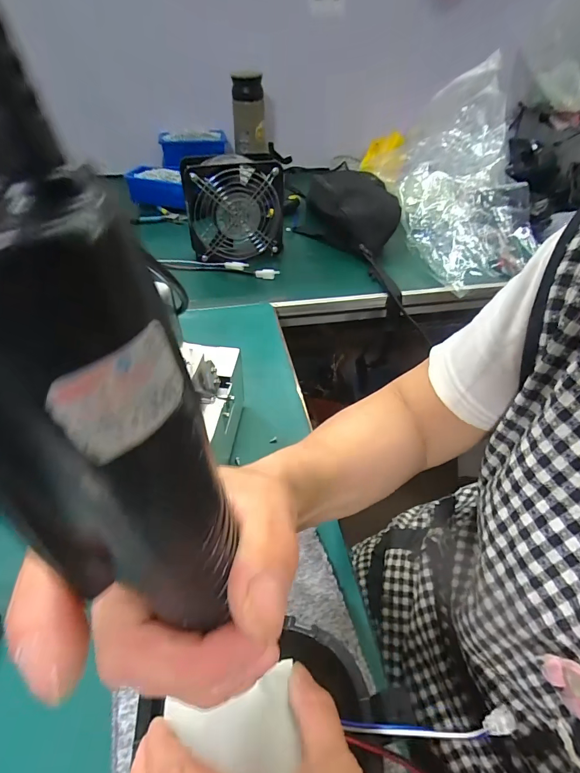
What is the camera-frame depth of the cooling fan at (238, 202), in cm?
60.3
